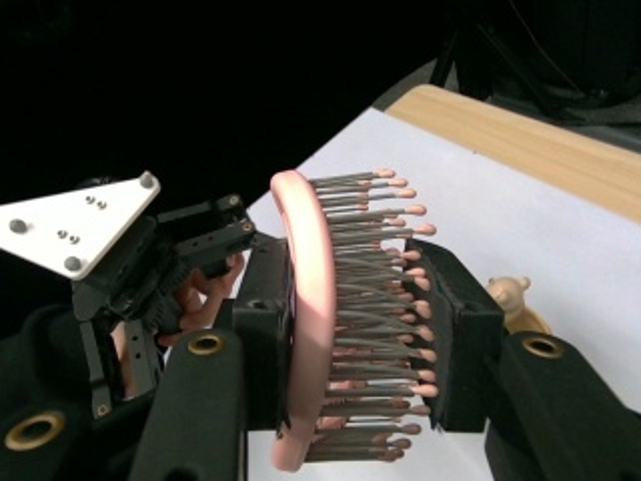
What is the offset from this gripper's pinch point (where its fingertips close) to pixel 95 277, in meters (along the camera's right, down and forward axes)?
(-0.112, 0.011, 0.090)

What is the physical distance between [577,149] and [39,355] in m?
0.576

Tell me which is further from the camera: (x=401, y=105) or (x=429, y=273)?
(x=401, y=105)

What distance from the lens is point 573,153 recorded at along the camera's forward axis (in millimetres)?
517

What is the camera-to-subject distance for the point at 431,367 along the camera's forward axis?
8.9 centimetres

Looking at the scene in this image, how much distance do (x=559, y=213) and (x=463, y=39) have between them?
116.0 cm

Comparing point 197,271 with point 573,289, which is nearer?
point 197,271

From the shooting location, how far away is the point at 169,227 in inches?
10.38

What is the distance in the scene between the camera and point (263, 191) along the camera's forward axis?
1349 mm

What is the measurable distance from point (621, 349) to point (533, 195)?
0.595 feet

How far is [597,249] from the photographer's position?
0.414m

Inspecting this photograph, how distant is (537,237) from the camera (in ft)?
1.456

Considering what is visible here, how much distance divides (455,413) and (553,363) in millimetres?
23

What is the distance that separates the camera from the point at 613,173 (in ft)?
1.583

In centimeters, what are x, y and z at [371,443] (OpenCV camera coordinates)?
(1.1, 4.3, 9.3)

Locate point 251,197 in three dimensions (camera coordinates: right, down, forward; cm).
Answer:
(-21.3, -13.2, 133.0)

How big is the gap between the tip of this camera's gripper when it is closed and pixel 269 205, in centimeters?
51.8

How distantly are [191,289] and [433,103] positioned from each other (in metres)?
0.506

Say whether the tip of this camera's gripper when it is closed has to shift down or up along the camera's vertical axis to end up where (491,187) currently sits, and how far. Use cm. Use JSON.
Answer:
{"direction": "up", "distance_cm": 6.7}

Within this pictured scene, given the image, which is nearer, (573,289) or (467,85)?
(573,289)

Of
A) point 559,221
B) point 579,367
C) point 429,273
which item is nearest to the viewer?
point 579,367

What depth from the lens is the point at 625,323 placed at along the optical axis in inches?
14.48

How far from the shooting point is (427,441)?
36.7 centimetres

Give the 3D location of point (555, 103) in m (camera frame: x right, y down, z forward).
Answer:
(0.756, -0.442, 1.424)

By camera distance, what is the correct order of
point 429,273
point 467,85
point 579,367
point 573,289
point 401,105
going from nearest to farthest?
point 579,367
point 429,273
point 573,289
point 401,105
point 467,85

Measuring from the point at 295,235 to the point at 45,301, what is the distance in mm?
1235

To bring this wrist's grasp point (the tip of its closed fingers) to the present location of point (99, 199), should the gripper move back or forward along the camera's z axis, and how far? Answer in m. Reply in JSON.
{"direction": "forward", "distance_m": 0.093}
